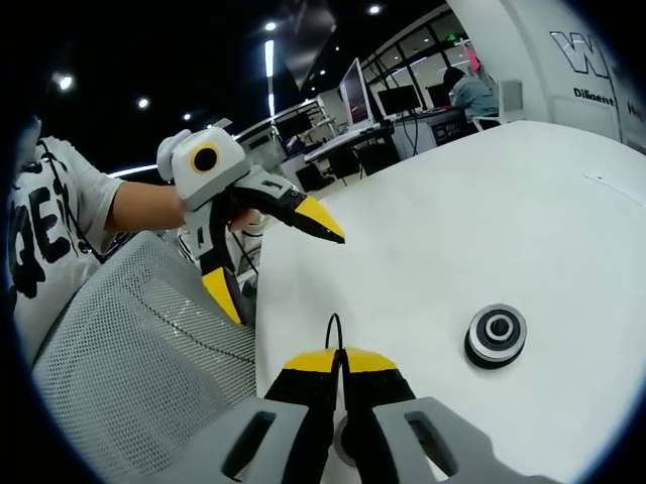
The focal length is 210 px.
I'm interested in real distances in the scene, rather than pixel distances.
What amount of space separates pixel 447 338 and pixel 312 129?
144.53 inches

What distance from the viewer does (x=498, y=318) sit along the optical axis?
0.100m

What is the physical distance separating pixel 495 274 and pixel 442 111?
200.7 centimetres

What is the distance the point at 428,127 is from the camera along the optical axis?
1.522 meters

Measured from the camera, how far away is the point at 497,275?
14.4 cm

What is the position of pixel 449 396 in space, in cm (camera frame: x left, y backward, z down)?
(-7.2, -9.3, 9.1)

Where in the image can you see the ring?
(333, 327)

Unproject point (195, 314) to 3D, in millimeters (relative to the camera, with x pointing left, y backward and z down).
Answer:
(151, -194, 73)

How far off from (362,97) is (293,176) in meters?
3.294

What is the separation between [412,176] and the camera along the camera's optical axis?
0.409m

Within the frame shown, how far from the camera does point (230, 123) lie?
3734mm

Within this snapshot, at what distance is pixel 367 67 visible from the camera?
3108mm

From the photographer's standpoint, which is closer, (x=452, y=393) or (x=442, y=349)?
(x=452, y=393)

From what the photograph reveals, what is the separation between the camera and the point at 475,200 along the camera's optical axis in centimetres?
24.7

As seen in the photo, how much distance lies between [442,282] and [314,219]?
12.4cm

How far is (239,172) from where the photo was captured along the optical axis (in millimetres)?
188

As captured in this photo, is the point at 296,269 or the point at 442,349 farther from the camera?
the point at 296,269

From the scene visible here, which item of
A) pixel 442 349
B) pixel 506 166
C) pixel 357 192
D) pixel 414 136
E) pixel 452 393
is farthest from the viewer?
pixel 414 136
